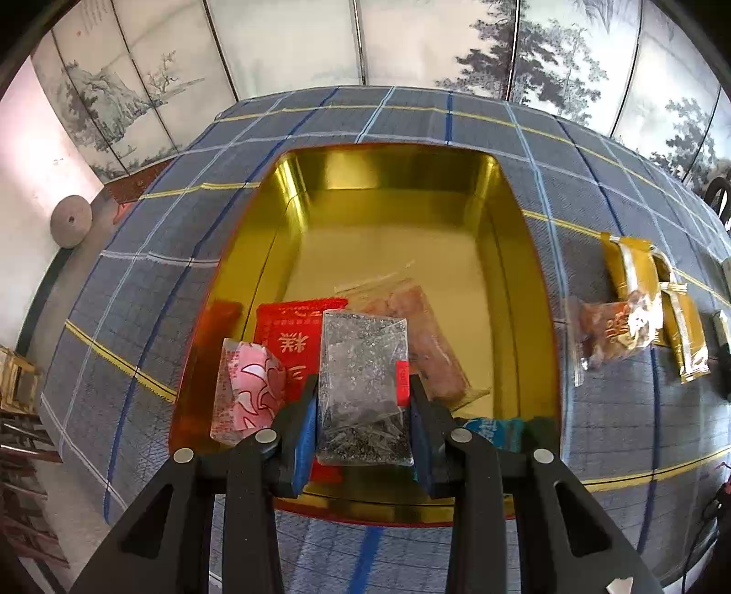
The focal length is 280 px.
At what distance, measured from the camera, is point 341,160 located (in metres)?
0.20

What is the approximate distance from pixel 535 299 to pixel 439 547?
0.14 meters

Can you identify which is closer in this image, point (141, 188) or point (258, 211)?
point (258, 211)

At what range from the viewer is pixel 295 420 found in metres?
0.09

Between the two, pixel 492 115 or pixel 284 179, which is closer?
pixel 284 179

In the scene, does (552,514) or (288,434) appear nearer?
(552,514)

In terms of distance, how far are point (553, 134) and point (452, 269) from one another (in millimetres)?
352

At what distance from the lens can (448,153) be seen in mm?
186

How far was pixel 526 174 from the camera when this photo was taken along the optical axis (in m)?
0.24

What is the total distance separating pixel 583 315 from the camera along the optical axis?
145 mm

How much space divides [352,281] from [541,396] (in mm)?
137

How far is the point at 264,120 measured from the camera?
0.36m

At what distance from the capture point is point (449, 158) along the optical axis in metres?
0.19

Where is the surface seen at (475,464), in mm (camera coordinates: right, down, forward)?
(29, 41, 63)

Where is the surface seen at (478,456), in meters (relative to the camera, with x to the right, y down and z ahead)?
(0.031, 0.040, 0.066)

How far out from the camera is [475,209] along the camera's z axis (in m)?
0.21

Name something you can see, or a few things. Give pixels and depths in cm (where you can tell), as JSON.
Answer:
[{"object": "teal packet", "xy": [503, 430], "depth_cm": 11.4}, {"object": "pink packet", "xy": [242, 389], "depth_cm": 11.2}, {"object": "clear pinkish packet", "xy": [425, 329]}, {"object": "red packet", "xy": [293, 329], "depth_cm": 15.9}, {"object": "gold tin", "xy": [393, 183], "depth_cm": 22.3}]

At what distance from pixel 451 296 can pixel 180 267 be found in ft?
0.76
